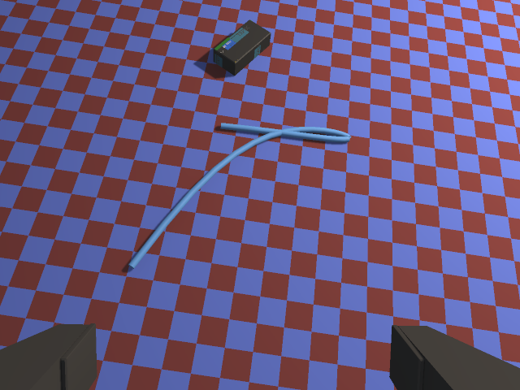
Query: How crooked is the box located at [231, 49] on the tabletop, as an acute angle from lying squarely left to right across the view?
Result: about 52°
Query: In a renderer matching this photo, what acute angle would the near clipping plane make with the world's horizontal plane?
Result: about 29°
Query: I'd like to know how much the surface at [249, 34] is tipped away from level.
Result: about 0°
